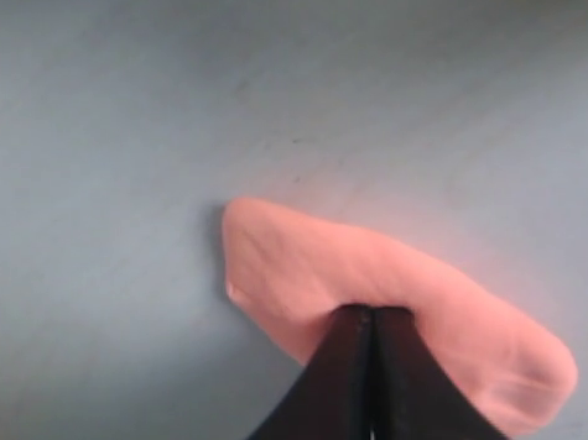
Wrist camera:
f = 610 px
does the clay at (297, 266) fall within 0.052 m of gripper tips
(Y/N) Y
